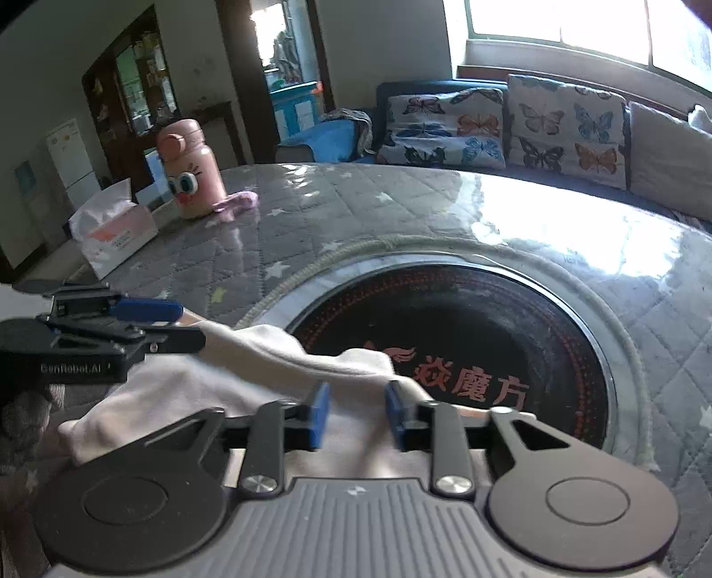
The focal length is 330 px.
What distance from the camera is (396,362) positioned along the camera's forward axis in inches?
8.44

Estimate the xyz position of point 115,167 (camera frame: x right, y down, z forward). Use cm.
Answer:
(-325.8, -190.1, 329.7)

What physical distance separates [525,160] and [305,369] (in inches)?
61.24

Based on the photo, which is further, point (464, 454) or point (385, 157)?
point (385, 157)

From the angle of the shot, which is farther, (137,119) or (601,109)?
(137,119)

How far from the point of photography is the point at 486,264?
275 mm

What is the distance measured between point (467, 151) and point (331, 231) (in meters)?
1.254

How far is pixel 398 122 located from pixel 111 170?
161.49 inches

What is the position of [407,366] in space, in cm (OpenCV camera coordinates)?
(3.3, 3.8, 21.1)

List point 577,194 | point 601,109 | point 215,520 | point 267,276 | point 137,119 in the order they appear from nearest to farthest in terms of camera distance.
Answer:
1. point 215,520
2. point 267,276
3. point 577,194
4. point 601,109
5. point 137,119

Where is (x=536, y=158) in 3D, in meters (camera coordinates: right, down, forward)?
(0.838, -0.692, 1.254)

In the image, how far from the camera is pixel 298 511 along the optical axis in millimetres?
49

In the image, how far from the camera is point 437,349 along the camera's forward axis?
0.713 ft

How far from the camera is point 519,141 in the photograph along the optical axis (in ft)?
4.174

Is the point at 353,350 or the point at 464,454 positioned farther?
the point at 353,350

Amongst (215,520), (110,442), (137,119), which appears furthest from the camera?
(137,119)

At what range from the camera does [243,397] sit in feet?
0.603

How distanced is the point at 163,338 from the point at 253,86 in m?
2.727

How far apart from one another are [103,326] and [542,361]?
0.892 feet

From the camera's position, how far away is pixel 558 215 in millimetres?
323

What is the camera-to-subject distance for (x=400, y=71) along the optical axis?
5.042 feet

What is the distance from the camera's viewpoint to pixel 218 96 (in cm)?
213.3

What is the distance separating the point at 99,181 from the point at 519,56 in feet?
15.884
